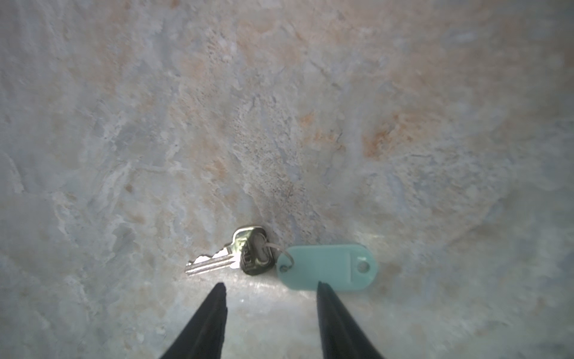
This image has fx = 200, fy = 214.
Which word wrongly describes where the silver key @ (226, 258) is relative to the pale mint oblong plastic tag @ (343, 266), right or left?
[A] right
[B] left
Answer: A
Which way should I push the silver key @ (226, 258) to get it farther from the pale mint oblong plastic tag @ (343, 266): left or right, from the camera's view?
[A] left
[B] right
Answer: A
